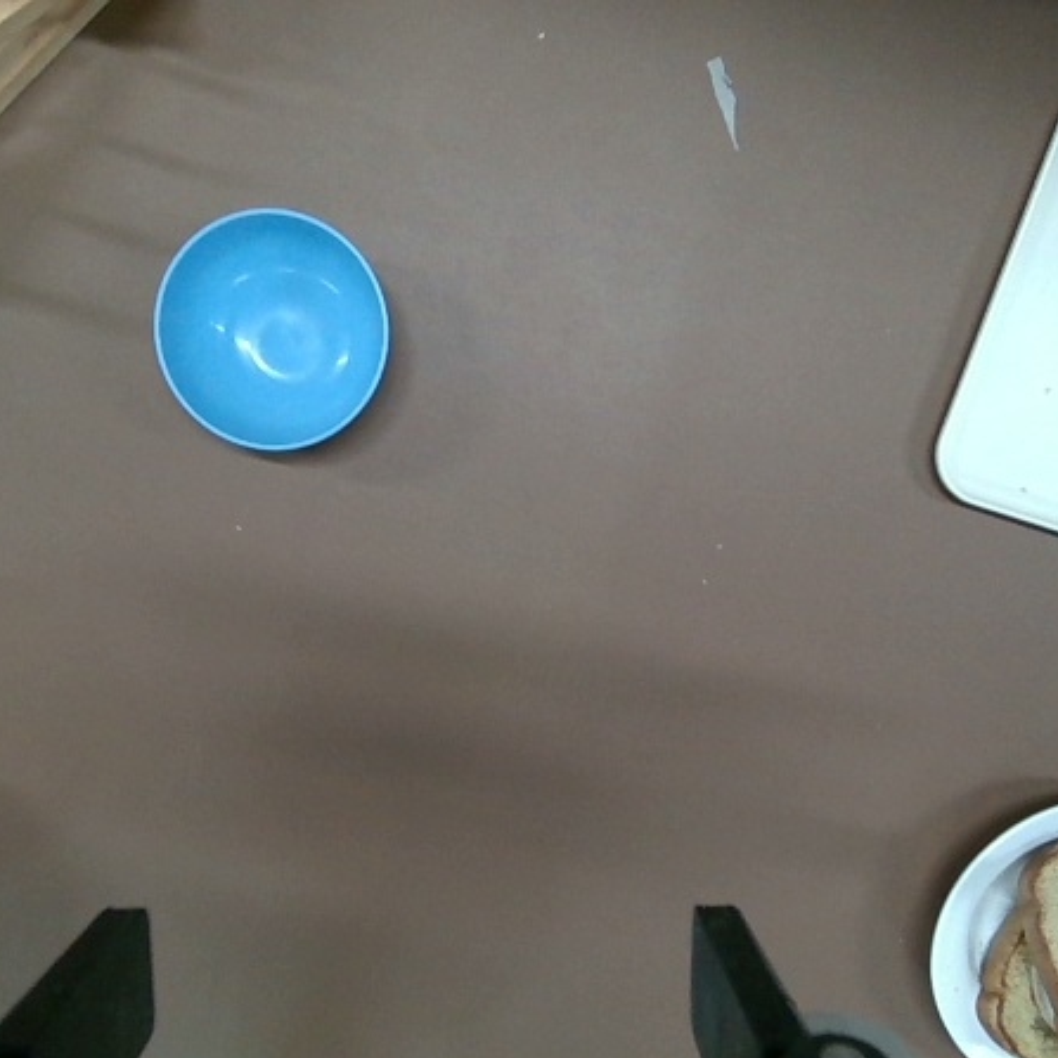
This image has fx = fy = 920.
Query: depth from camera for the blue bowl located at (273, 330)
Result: The blue bowl located at (273, 330) sits about 0.554 meters away.
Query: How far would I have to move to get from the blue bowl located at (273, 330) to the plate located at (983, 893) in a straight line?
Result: Around 0.588 meters.
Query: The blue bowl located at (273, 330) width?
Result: Approximately 0.133 meters.
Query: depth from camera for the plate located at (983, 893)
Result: About 0.608 meters from the camera.
